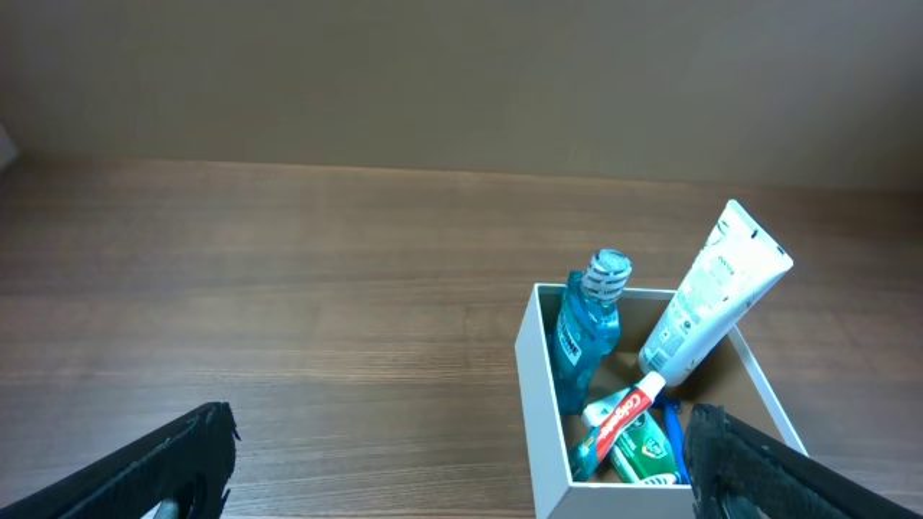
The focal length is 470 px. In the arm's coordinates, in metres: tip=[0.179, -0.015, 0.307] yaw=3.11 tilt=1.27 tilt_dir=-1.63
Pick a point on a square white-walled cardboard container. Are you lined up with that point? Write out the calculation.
Square white-walled cardboard container: pixel (541, 389)
Where the gripper would land if lowered straight down: below the picture
Error right in the picture ≈ 0.091 m
Error up in the picture ≈ 0.161 m
Picture right, in the arm's axes = (cos(yaw), sin(yaw)) = (cos(3.11), sin(3.11)) = (-1.000, 0.032)
Picture up, in the arm's axes = (-sin(yaw), cos(yaw)) = (-0.032, -1.000)
Move = error right · picture right + error up · picture up = 0.091 · (-1.000, 0.032) + 0.161 · (-0.032, -1.000) = (-0.096, -0.158) m
New position = tip + move = (0.179, -0.015) + (-0.096, -0.158) = (0.083, -0.173) m
Distance to move = √((-0.096)² + (-0.158)²) = 0.185 m
Lined up (within 0.02 m)? 0.185 ≥ 0.02, so no
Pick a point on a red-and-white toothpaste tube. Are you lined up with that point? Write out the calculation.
Red-and-white toothpaste tube: pixel (622, 411)
Where the gripper would land if lowered straight down: below the picture
Error right in the picture ≈ 0.171 m
Error up in the picture ≈ 0.162 m
Picture right, in the arm's axes = (cos(yaw), sin(yaw)) = (cos(3.11), sin(3.11)) = (-1.000, 0.032)
Picture up, in the arm's axes = (-sin(yaw), cos(yaw)) = (-0.032, -1.000)
Move = error right · picture right + error up · picture up = 0.171 · (-1.000, 0.032) + 0.162 · (-0.032, -1.000) = (-0.176, -0.157) m
New position = tip + move = (0.179, -0.015) + (-0.176, -0.157) = (0.003, -0.172) m
Distance to move = √((-0.176)² + (-0.157)²) = 0.236 m
Lined up (within 0.02 m)? 0.236 ≥ 0.02, so no
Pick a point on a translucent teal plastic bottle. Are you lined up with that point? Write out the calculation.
Translucent teal plastic bottle: pixel (592, 339)
Where the gripper would land if lowered straight down: below the picture
Error right in the picture ≈ 0.126 m
Error up in the picture ≈ 0.185 m
Picture right, in the arm's axes = (cos(yaw), sin(yaw)) = (cos(3.11), sin(3.11)) = (-1.000, 0.032)
Picture up, in the arm's axes = (-sin(yaw), cos(yaw)) = (-0.032, -1.000)
Move = error right · picture right + error up · picture up = 0.126 · (-1.000, 0.032) + 0.185 · (-0.032, -1.000) = (-0.132, -0.181) m
New position = tip + move = (0.179, -0.015) + (-0.132, -0.181) = (0.047, -0.196) m
Distance to move = √((-0.132)² + (-0.181)²) = 0.224 m
Lined up (within 0.02 m)? 0.224 ≥ 0.02, so no
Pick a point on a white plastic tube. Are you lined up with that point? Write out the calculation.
White plastic tube: pixel (708, 294)
Where the gripper would land if lowered straight down: below the picture
Error right in the picture ≈ 0.225 m
Error up in the picture ≈ 0.218 m
Picture right, in the arm's axes = (cos(yaw), sin(yaw)) = (cos(3.11), sin(3.11)) = (-1.000, 0.032)
Picture up, in the arm's axes = (-sin(yaw), cos(yaw)) = (-0.032, -1.000)
Move = error right · picture right + error up · picture up = 0.225 · (-1.000, 0.032) + 0.218 · (-0.032, -1.000) = (-0.232, -0.211) m
New position = tip + move = (0.179, -0.015) + (-0.232, -0.211) = (-0.053, -0.226) m
Distance to move = √((-0.232)² + (-0.211)²) = 0.314 m
Lined up (within 0.02 m)? 0.314 ≥ 0.02, so no
